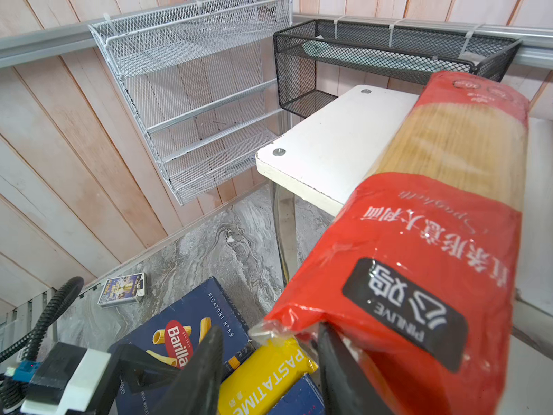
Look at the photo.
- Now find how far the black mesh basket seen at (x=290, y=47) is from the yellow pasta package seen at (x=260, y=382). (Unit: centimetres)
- Roughly 52.8 cm.
